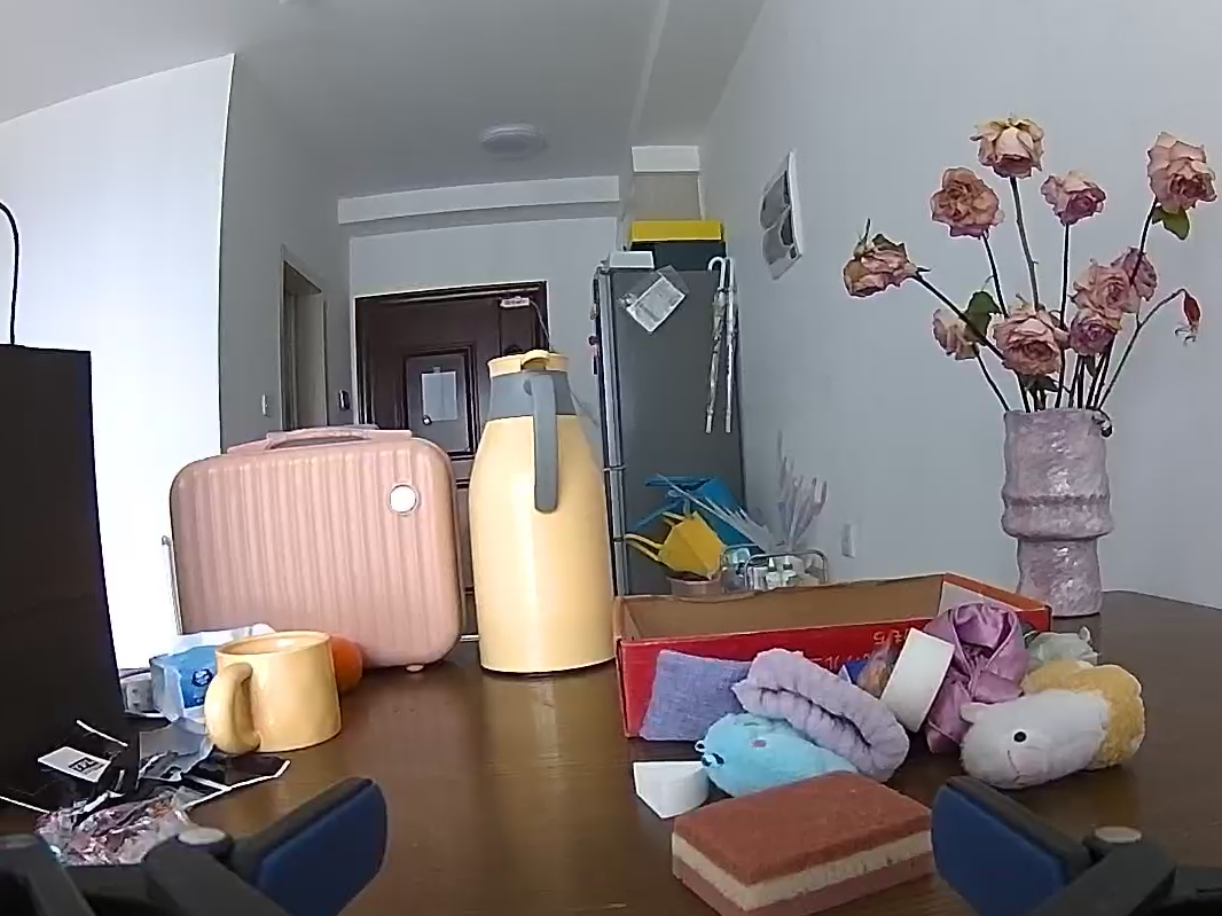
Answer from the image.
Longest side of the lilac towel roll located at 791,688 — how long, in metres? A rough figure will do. 0.10 m
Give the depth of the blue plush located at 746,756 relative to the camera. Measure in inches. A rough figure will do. 18 in
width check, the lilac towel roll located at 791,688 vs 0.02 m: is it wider Yes
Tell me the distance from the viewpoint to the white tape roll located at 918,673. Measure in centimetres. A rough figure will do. 49 cm
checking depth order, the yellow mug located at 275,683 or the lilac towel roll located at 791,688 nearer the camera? The lilac towel roll
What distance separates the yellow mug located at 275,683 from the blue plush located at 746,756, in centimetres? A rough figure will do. 35 cm
